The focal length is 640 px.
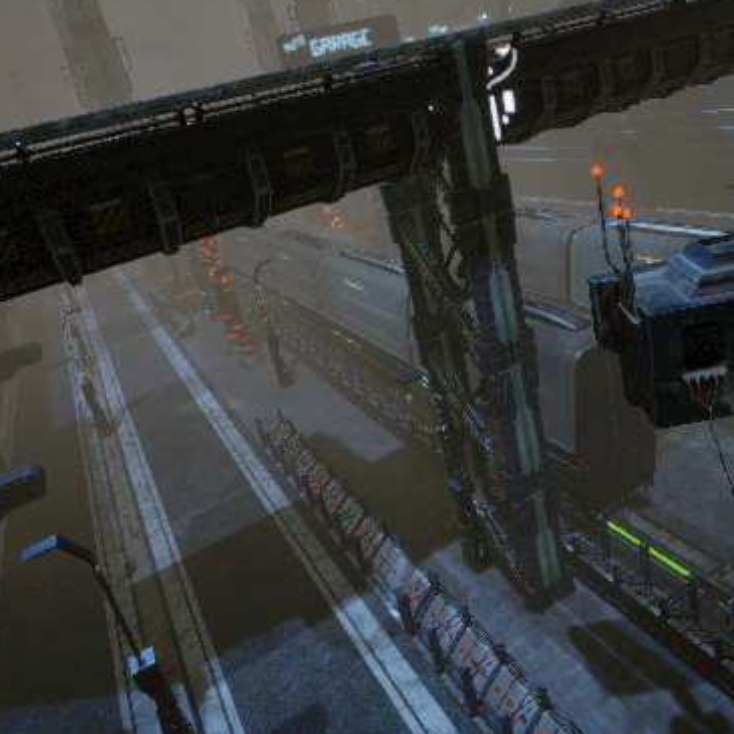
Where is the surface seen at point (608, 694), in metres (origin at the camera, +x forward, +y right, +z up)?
(12.77, 4.66, -6.20)

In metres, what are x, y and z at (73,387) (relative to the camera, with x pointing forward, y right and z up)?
(35.66, -15.70, -0.87)

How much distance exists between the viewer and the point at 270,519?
20.5 metres

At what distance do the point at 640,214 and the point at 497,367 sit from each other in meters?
32.8

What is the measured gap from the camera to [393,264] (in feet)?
78.8

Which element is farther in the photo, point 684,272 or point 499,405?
point 499,405

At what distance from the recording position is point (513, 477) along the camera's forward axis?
13270mm

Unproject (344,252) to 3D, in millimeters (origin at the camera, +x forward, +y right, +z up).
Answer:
(27772, -911, 5117)

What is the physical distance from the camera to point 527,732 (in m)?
12.0

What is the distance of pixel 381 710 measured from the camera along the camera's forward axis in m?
13.8

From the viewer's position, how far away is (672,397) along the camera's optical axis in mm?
6082

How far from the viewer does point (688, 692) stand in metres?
12.4

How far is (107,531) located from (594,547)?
15.4 metres

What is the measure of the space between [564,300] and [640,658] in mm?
14268

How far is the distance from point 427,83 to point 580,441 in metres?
9.98

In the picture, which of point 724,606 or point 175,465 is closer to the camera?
point 724,606

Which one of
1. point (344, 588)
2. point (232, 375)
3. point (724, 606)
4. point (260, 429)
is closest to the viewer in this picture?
point (724, 606)

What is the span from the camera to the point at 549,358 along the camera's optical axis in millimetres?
16561

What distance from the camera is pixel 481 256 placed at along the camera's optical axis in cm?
1137

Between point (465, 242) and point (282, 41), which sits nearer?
point (465, 242)

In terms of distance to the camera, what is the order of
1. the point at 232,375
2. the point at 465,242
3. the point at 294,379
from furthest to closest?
the point at 232,375, the point at 294,379, the point at 465,242

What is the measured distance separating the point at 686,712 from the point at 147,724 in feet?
36.2

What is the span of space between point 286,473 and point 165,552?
4349 mm
